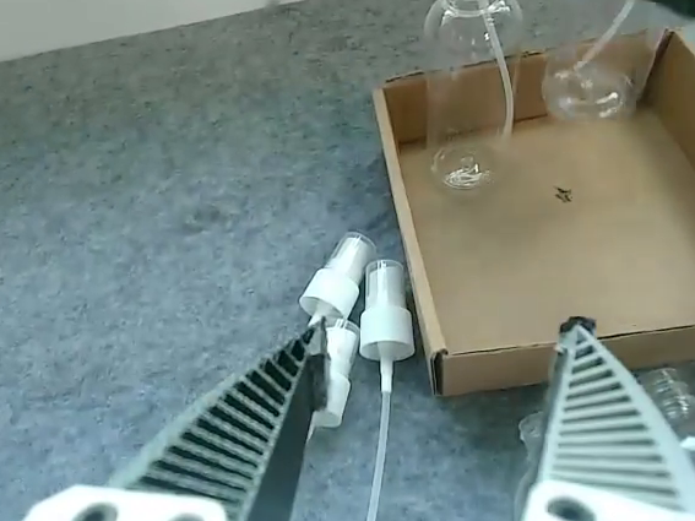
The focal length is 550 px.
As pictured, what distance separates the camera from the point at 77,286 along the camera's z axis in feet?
0.949

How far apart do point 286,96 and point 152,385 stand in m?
0.197

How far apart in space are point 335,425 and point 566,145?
0.615 feet

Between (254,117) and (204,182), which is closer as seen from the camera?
(204,182)

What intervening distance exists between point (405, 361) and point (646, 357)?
92 millimetres

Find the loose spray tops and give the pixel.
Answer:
(386, 329)

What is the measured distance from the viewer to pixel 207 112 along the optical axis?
0.355m

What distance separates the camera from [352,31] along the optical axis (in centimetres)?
38.1

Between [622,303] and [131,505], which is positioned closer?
[131,505]

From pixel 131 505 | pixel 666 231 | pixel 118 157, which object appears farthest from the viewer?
pixel 118 157

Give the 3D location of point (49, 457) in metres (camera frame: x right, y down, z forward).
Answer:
(-0.128, 0.085, 0.238)

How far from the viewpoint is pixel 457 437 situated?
21.7 centimetres

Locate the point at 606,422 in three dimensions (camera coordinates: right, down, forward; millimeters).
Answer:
(42, 26, 91)

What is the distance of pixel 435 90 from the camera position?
249mm

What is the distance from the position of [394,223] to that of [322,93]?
11.7 cm

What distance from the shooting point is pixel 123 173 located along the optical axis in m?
0.334

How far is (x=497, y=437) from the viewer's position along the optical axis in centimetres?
21.5

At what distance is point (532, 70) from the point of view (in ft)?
0.922
